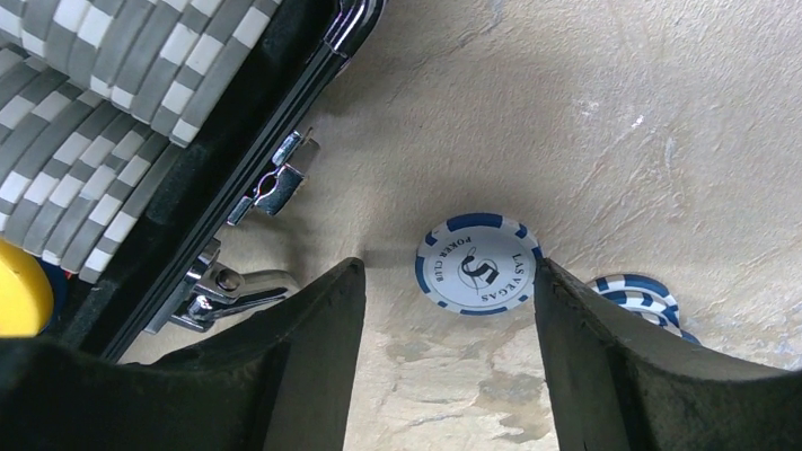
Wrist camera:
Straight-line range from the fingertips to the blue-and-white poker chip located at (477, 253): 1 cm.
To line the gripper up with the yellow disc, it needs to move 10 cm to the left.
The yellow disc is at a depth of 11 cm.
